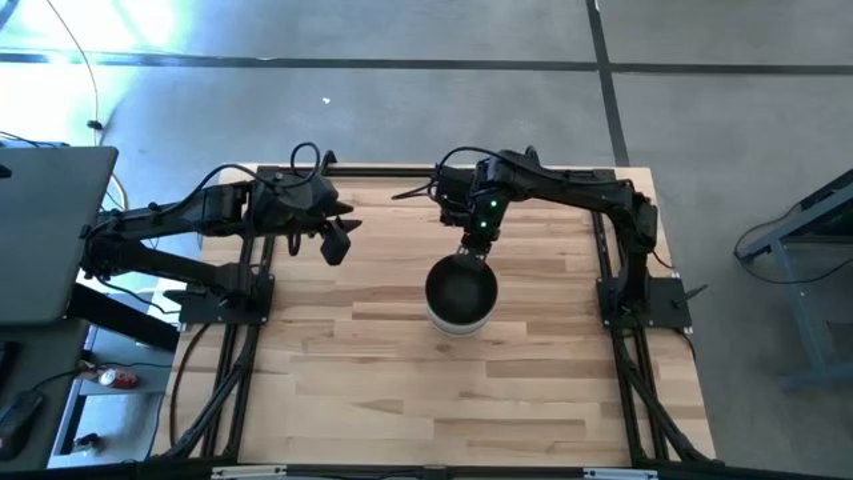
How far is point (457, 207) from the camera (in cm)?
80.7
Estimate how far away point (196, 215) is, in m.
0.635
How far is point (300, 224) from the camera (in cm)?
72.2
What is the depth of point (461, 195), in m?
0.728
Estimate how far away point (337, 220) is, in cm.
76.1
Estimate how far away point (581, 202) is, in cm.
66.9
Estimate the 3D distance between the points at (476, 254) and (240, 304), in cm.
54.6
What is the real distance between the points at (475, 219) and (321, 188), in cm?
27.6
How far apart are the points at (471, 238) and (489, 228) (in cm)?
4.8
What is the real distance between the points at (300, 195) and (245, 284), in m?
0.377
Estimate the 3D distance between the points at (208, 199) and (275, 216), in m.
0.101
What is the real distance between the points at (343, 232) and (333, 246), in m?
0.029
